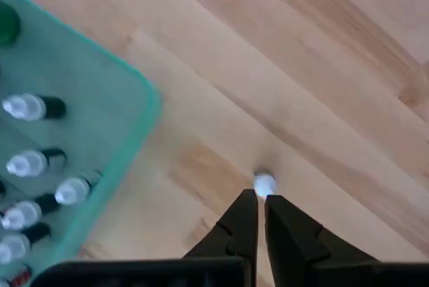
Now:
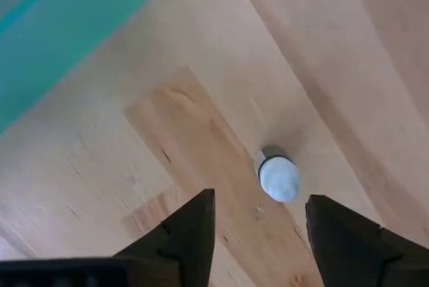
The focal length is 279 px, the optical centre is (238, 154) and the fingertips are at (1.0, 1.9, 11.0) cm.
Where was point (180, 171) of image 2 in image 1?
[209, 202]
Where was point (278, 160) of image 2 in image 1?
[262, 176]
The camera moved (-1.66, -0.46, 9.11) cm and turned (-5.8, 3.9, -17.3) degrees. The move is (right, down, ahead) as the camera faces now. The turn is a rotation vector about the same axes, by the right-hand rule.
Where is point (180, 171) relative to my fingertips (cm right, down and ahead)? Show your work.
In image 1: (209, 202)
Lens distortion: small
Without the rotation = (209, 202) rotated by (5.8, -3.9, 17.3) degrees = (182, 160)
Parallax in y = 160 - 171 = -11 px
Pixels from centre = 160 - 154 = 6 px
Depth = (focal length * move down - pixels from centre * move ahead) / parallax = (279 * (-0.46) - 6 * 9.11) / (-11) = (-128.34 - 54.66) / (-11) = -183 / (-11) = 16.6 cm
Right of the camera = (x - centre x) * depth / focal length = (180 - 238) * 16.6 / 279 = -3.5 cm
Down from the camera = (y - centre y) * depth / focal length = (171 - 154) * 16.6 / 279 = 1.0 cm
From the fingertips = (right, down, depth) - fingertips = (-3.5, 1.0, 16.6) - (1.0, 1.9, 11.0) = (-4.5, -0.9, 5.6) cm
Is that point where the fingertips would close? no
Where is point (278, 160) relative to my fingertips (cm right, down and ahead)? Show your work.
In image 1: (262, 176)
Lens distortion: small
Without the rotation = (262, 176) rotated by (5.8, -3.9, 17.3) degrees = (240, 151)
Parallax in x = 240 - 278 = -38 px
Pixels from centre = 240 - 238 = 2 px
Depth = (focal length * move right - pixels from centre * move ahead) / parallax = (279 * (-1.66) - 2 * 9.11) / (-38) = (-463.14 - 18.22) / (-38) = -481.36 / (-38) = 12.7 cm
Right of the camera = (x - centre x) * depth / focal length = (278 - 238) * 12.7 / 279 = 1.8 cm
Down from the camera = (y - centre y) * depth / focal length = (160 - 154) * 12.7 / 279 = 0.3 cm
From the fingertips = (right, down, depth) - fingertips = (1.8, 0.3, 12.7) - (1.0, 1.9, 11.0) = (0.8, -1.6, 1.7) cm
Is that point where the fingertips would close? no
